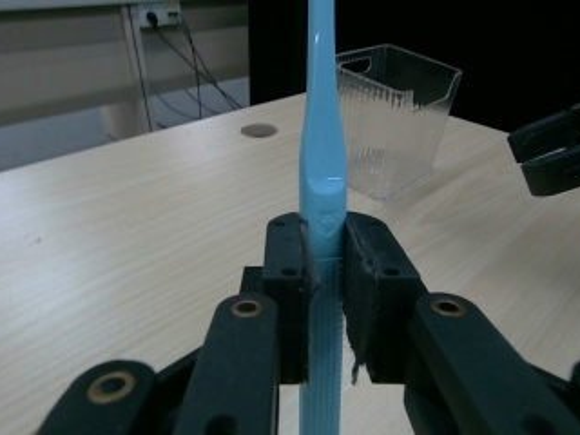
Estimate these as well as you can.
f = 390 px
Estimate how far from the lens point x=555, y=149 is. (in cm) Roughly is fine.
28 centimetres
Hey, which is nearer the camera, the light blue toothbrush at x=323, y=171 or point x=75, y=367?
the light blue toothbrush at x=323, y=171
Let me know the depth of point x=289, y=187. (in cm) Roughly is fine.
39 centimetres
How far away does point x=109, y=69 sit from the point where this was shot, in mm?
1480 millimetres
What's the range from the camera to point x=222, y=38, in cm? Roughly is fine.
170 centimetres
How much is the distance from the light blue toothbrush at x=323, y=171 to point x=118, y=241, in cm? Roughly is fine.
27 centimetres
